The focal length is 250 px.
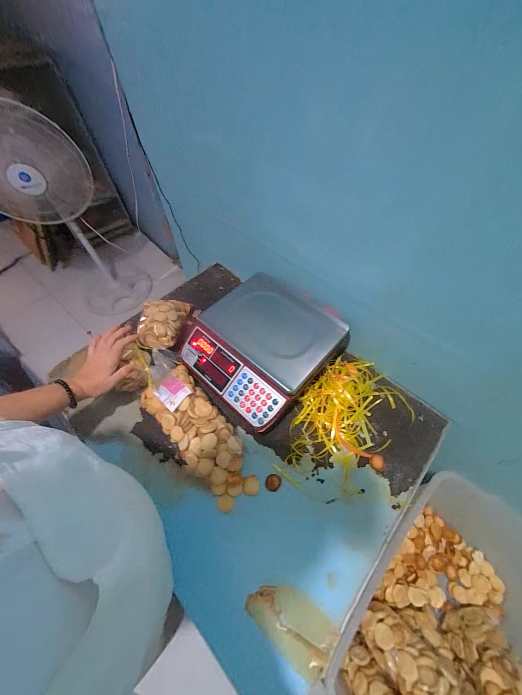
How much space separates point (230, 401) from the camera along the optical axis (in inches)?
22.25

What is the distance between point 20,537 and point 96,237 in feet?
7.51

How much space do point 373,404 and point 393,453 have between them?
10.7cm

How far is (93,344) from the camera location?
55.2 cm

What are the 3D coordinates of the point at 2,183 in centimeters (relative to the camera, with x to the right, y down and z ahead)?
(-131.4, -83.6, 128.6)

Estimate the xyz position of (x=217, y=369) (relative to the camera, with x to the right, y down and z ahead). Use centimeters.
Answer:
(-10.1, 5.2, 59.2)

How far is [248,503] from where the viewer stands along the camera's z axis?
48.4cm

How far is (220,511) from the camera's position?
0.48 metres

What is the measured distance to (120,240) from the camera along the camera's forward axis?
227.2 centimetres

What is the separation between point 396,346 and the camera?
0.62 metres

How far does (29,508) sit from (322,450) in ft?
1.55

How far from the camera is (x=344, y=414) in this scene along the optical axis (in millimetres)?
568

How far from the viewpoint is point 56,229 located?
6.686ft

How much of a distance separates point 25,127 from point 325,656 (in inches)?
76.70

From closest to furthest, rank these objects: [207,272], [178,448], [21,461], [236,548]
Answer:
1. [21,461]
2. [236,548]
3. [178,448]
4. [207,272]

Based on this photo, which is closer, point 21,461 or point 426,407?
point 21,461

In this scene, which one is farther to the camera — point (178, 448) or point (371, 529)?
point (178, 448)

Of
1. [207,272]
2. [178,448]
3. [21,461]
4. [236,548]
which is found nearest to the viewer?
[21,461]

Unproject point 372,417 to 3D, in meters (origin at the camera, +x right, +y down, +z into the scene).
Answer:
(0.256, 0.162, 0.581)

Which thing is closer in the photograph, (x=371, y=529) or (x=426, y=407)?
(x=371, y=529)

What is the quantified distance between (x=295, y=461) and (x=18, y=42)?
2.19 metres

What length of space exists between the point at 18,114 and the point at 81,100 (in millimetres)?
258

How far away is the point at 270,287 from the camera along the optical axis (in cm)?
67.3
